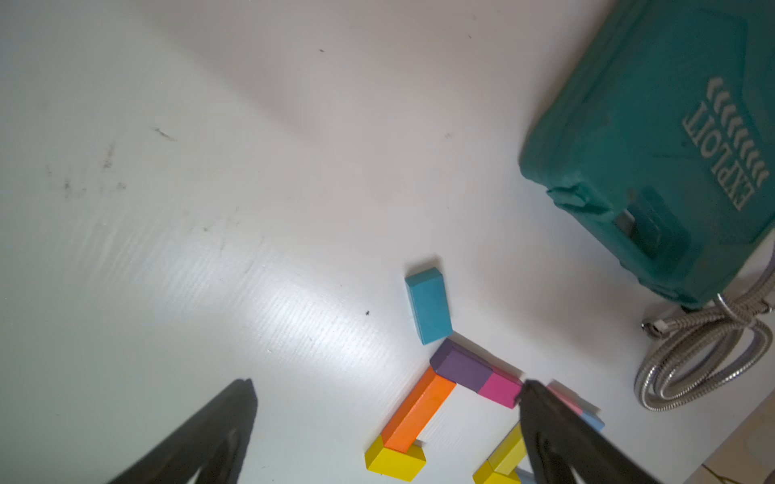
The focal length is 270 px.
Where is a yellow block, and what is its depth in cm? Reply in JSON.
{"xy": [386, 461], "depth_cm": 27.2}
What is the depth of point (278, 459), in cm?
25.6
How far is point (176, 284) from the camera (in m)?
0.19
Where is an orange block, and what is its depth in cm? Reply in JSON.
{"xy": [418, 409], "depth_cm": 26.2}
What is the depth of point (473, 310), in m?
0.26
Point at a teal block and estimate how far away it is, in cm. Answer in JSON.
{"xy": [426, 283], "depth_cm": 21.9}
